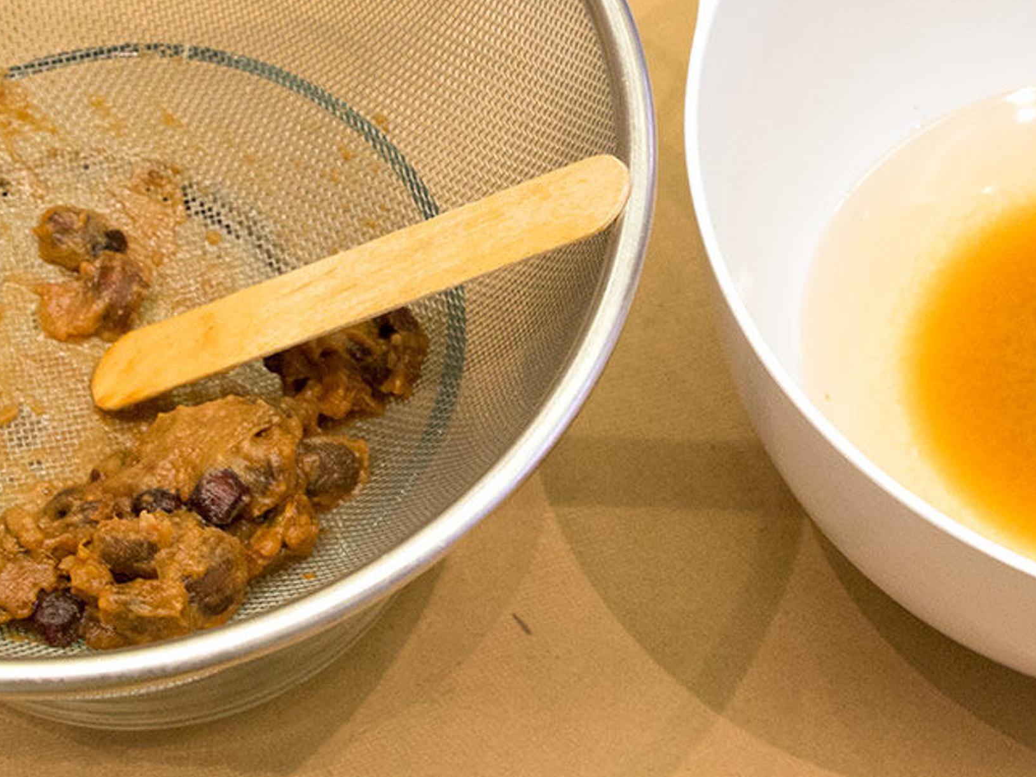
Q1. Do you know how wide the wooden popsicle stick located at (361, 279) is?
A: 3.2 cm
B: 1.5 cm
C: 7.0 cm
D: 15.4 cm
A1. B

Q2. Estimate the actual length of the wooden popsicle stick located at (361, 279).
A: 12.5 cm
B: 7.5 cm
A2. A

